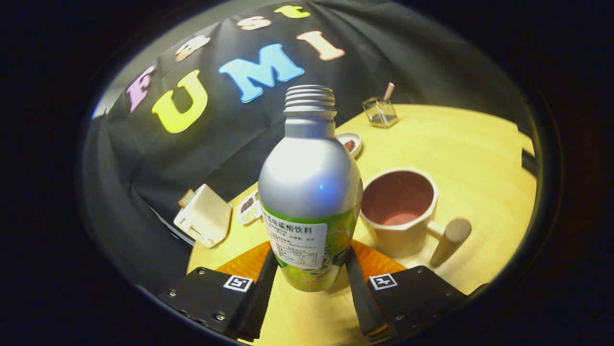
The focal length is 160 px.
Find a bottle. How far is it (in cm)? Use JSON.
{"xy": [310, 183], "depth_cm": 7.2}
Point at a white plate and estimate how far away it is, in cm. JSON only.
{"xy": [344, 136], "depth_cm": 50.6}
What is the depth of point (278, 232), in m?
0.085
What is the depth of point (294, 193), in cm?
7.2
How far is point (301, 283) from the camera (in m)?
0.115
